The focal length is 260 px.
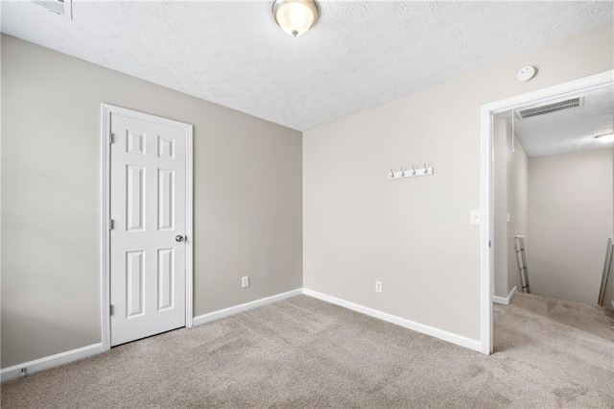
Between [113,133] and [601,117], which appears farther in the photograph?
[601,117]

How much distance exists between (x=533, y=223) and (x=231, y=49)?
6.44 meters

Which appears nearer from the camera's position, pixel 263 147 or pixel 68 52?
pixel 68 52

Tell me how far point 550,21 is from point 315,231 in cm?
308

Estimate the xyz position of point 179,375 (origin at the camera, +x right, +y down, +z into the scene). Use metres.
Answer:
(-0.96, 1.29, 1.98)

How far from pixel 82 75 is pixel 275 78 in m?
1.63

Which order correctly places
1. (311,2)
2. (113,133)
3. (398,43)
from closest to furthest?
(311,2)
(398,43)
(113,133)

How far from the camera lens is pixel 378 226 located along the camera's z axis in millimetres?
3123

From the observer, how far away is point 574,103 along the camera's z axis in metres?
2.86

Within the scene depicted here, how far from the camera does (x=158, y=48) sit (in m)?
2.04

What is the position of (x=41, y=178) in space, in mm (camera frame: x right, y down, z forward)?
(-2062, -205, 2035)

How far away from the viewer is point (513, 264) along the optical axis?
419 cm

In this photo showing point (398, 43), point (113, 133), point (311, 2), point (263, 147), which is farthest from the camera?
point (263, 147)

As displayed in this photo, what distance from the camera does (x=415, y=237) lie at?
9.16ft

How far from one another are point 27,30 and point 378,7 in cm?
244

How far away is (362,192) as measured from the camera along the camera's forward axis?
3297 millimetres

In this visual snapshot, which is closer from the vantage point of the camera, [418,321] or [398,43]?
[398,43]

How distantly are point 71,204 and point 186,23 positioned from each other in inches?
67.2

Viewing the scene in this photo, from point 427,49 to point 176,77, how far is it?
222cm

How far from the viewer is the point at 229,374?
6.54 ft

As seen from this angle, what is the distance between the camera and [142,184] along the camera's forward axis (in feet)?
8.27

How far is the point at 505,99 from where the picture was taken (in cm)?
220

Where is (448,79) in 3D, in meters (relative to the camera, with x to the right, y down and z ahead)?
(1.36, -1.20, 2.51)
